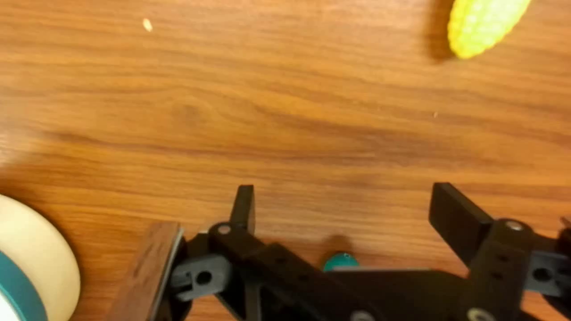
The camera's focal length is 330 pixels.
[INFO] point [183, 38] depth value: 177 millimeters.
[INFO] line length point [175, 215] to point [39, 151]: 89 millimeters.
[INFO] camera proximity point [184, 198] vs point [370, 309]: Point [370, 309].
